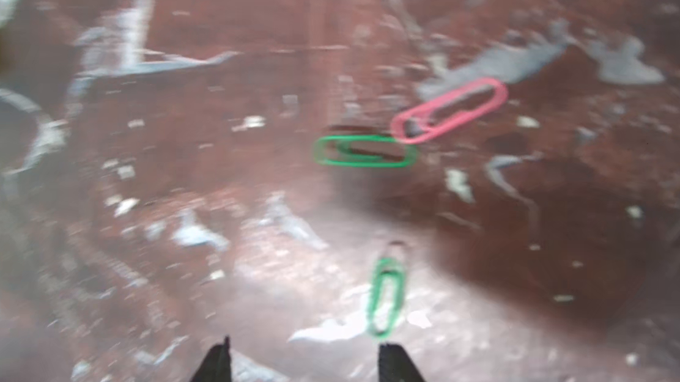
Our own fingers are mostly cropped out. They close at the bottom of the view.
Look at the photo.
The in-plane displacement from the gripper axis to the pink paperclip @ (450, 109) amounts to 37 mm right and 45 mm up.
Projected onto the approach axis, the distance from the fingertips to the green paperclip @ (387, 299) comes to 27 mm.
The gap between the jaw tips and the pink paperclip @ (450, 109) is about 68 mm.
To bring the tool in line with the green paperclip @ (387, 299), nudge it right.
